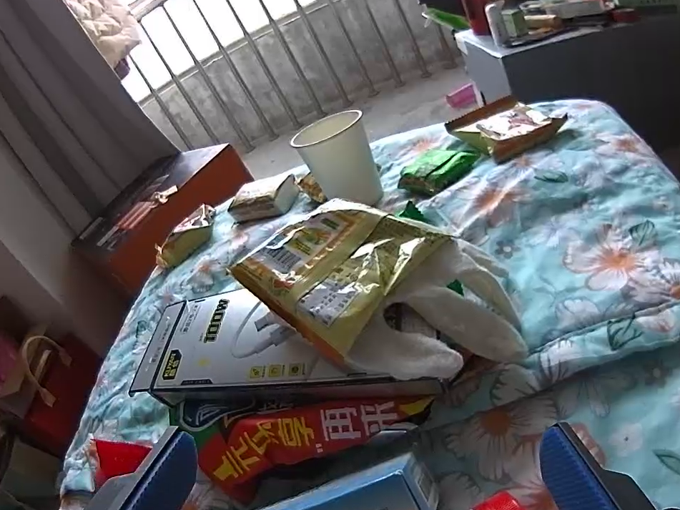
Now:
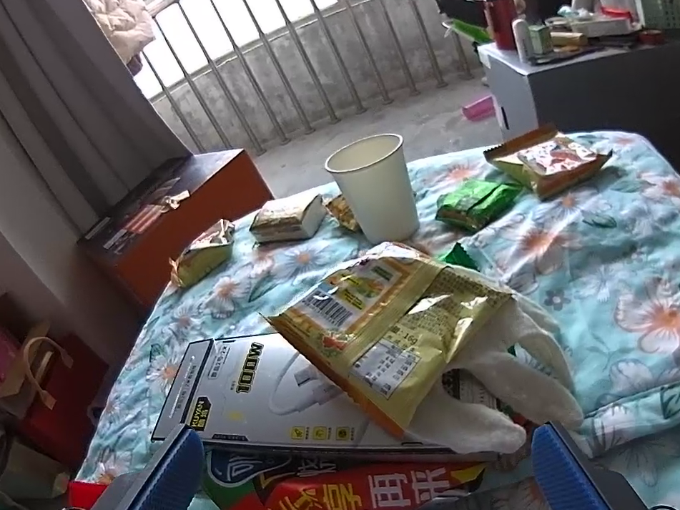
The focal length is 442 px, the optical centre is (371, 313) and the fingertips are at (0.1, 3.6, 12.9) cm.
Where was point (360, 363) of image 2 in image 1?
[305, 299]
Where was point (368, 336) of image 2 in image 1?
[314, 276]
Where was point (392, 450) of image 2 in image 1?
[339, 382]
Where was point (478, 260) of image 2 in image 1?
[433, 218]
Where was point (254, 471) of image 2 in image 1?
[219, 414]
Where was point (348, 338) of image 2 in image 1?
[296, 279]
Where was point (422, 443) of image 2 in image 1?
[366, 373]
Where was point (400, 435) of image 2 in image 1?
[344, 366]
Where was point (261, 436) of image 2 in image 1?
[223, 378]
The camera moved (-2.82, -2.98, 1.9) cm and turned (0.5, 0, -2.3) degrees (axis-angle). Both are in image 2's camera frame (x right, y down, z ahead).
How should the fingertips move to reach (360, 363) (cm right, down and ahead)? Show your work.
In image 1: (305, 299)
Lens distortion: small
Without the rotation = (305, 299) rotated by (-0.5, 0, 2.3) degrees = (306, 300)
Disparity in y = 300 - 363 = -63 px
Pixels from centre = 300 - 313 = -13 px
Depth = (focal length · move down - pixels from centre · move ahead) / disparity = (442 · (-2.98) - (-13) · 1.9) / (-63) = (-1317.16 - (-24.7)) / (-63) = -1292.46 / (-63) = 20.5 cm
Right of the camera = (x - centre x) · depth / focal length = (360 - 371) · 20.5 / 442 = -0.5 cm
Down from the camera = (y - centre y) · depth / focal length = (363 - 313) · 20.5 / 442 = 2.3 cm
From the fingertips = (right, down, depth) - fingertips = (-0.5, 2.3, 20.5) - (0.1, 3.6, 12.9) = (-0.6, -1.3, 7.6) cm
Between the fingers? no
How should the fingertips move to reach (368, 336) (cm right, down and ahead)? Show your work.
In image 1: (314, 276)
Lens distortion: small
Without the rotation = (314, 276) rotated by (-0.5, 0, 2.3) degrees = (315, 278)
Disparity in y = 278 - 336 = -58 px
Pixels from centre = 278 - 313 = -35 px
Depth = (focal length · move down - pixels from centre · move ahead) / disparity = (442 · (-2.98) - (-35) · 1.9) / (-58) = (-1317.16 - (-66.5)) / (-58) = -1250.66 / (-58) = 21.6 cm
Right of the camera = (x - centre x) · depth / focal length = (368 - 371) · 21.6 / 442 = -0.1 cm
Down from the camera = (y - centre y) · depth / focal length = (336 - 313) · 21.6 / 442 = 1.1 cm
From the fingertips = (right, down, depth) - fingertips = (-0.1, 1.1, 21.6) - (0.1, 3.6, 12.9) = (-0.2, -2.5, 8.7) cm
Between the fingers? no
